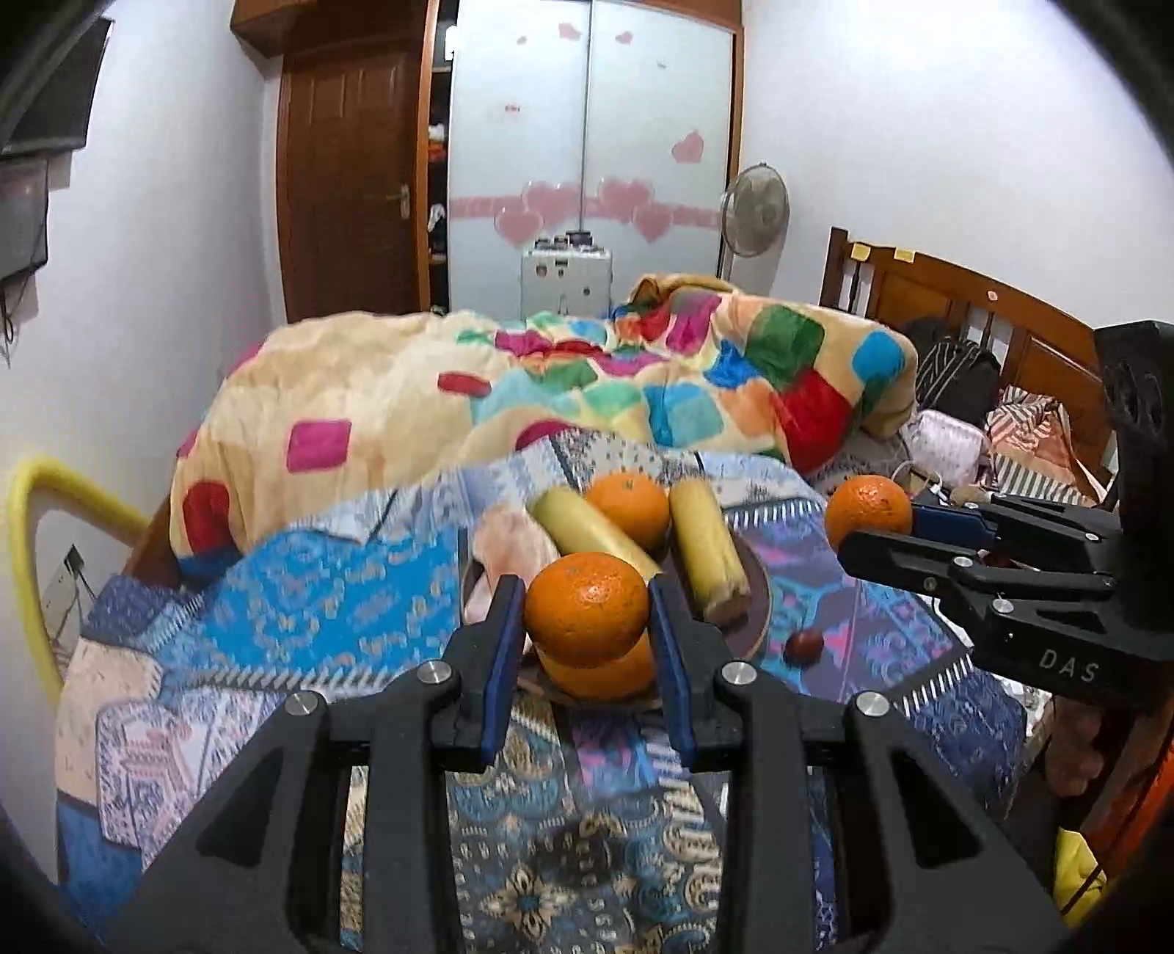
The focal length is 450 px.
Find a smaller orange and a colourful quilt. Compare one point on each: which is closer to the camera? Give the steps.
Smaller orange: at (629, 498), depth ~ 30.3 cm
Colourful quilt: at (344, 405), depth ~ 55.7 cm
Depths: 30.3 < 55.7
Answer: smaller orange
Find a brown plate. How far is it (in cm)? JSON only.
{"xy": [743, 634], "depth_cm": 23.8}
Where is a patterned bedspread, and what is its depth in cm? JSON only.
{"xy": [585, 839], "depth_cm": 15.2}
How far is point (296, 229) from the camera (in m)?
1.875
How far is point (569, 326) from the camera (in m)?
1.076
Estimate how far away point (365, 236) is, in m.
2.034
